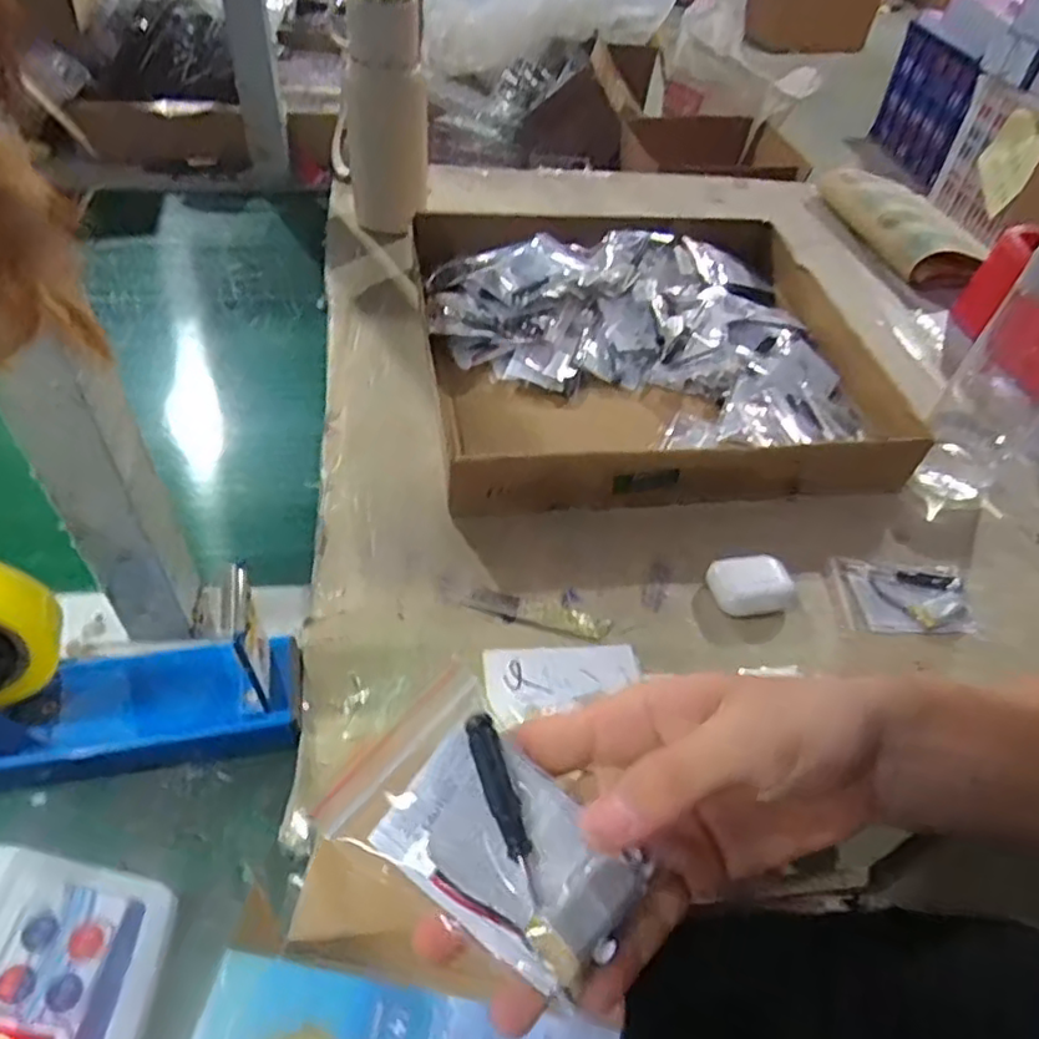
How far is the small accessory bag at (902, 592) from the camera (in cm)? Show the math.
Edges: (840, 585), (965, 593)
True size ≈ 9.3 cm
Size in the image = √((965 − 840)² + (593 − 585)²) = 125 px
Focal length ≈ 750 px
Distance = focal length × true size ÷ size in the image = 750 × 9.3 ÷ 125 = 55.8 cm
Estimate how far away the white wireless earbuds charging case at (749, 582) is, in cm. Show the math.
Edges: (706, 586), (795, 586)
True size ≈ 6.4 cm
Size in the image = 795 − 706 = 89 px
Distance = focal length × true size ÷ size in the image = 750 × 6.4 ÷ 89 = 53.9 cm
